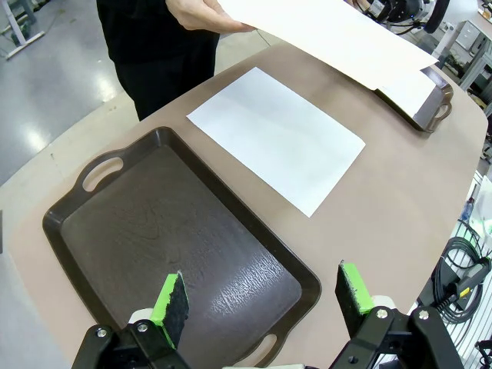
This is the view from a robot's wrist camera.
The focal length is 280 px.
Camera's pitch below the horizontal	65 degrees
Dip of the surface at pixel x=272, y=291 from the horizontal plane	1 degree
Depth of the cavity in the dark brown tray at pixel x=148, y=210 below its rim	2 centimetres
